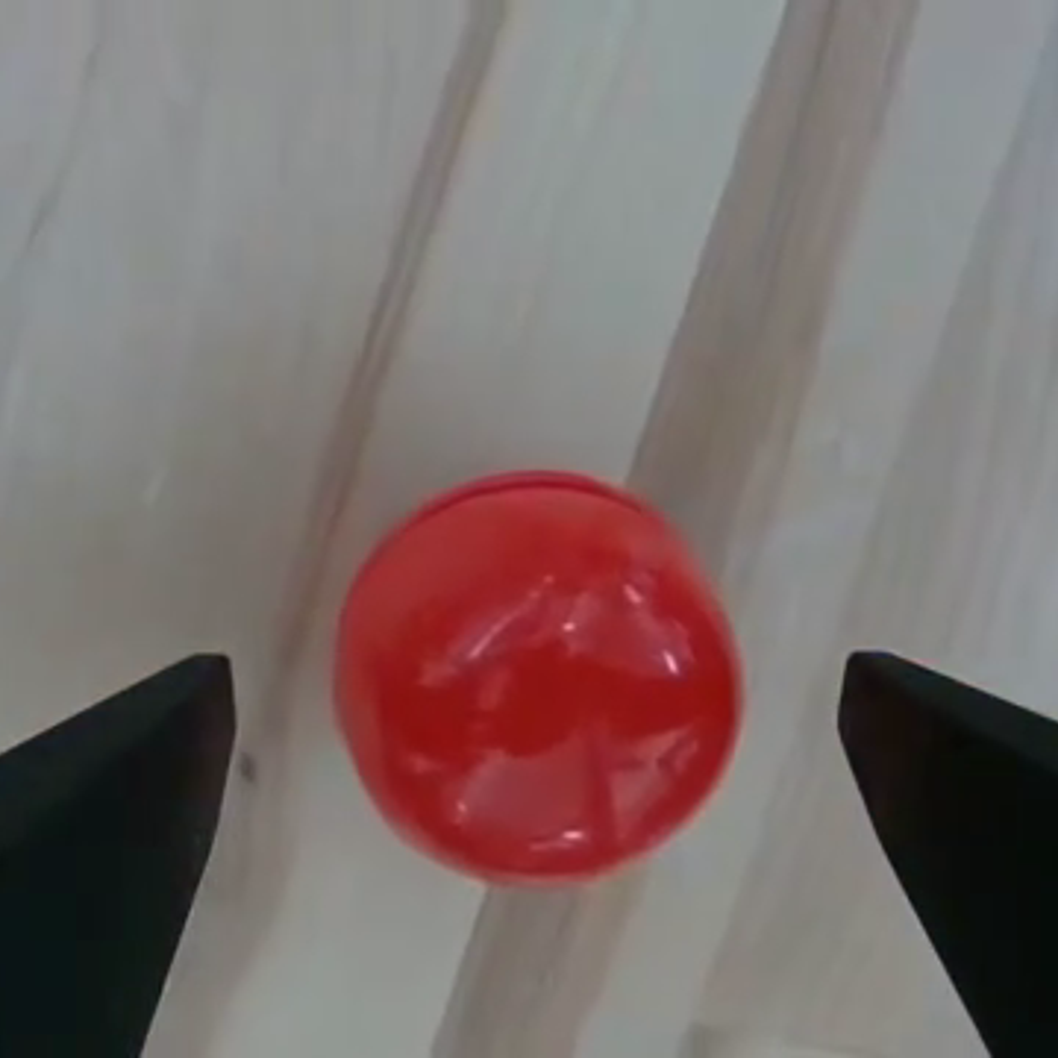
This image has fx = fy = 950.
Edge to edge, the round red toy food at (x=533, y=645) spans 5.0 centimetres.
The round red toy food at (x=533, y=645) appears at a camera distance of 11.3 centimetres.
